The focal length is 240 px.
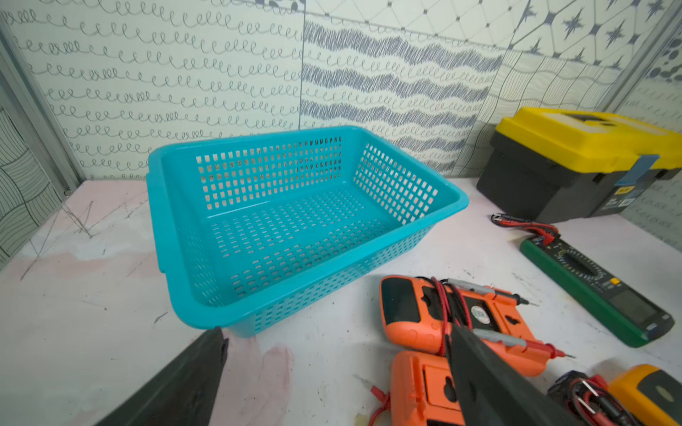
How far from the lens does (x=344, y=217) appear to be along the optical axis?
419mm

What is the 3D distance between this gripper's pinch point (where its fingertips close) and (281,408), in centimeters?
17.1

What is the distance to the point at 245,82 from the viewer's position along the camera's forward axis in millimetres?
405

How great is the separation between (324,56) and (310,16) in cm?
5.5

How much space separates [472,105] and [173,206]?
1.950 ft

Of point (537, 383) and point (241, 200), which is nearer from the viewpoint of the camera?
point (537, 383)

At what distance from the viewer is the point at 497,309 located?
27.8 cm

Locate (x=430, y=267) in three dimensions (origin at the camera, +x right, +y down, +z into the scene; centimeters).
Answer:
(14.2, 8.6, 36.3)

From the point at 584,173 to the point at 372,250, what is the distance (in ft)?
1.320

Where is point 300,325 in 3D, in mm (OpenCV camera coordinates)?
(-40, 124, 268)

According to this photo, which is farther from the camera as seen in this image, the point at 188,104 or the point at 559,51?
the point at 559,51

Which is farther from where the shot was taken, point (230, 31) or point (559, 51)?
point (559, 51)

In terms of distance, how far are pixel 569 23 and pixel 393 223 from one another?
53.7 centimetres

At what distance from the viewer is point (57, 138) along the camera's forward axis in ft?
1.244

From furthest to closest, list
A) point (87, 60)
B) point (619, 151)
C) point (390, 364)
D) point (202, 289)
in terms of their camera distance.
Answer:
point (619, 151), point (87, 60), point (390, 364), point (202, 289)

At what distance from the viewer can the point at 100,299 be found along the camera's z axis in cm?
25.9

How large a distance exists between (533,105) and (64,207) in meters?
0.929

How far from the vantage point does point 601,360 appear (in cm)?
28.8

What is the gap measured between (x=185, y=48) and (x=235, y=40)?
0.074 m

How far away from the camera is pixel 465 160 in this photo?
62.9 centimetres

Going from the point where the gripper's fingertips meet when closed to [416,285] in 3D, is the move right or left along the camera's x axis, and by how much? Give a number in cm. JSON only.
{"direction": "right", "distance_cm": 9.2}

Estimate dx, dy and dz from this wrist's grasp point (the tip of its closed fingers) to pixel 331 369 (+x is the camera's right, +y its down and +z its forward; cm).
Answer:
(-0.5, 10.2, 14.5)

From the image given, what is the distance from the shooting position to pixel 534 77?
1.759 feet

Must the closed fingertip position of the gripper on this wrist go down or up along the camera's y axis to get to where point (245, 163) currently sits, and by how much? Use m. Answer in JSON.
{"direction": "up", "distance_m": 0.113}

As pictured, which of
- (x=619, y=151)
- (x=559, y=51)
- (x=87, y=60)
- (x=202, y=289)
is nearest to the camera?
(x=202, y=289)

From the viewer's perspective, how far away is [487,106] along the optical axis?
548 mm

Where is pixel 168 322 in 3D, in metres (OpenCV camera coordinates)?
(-0.177, 0.113, 0.251)
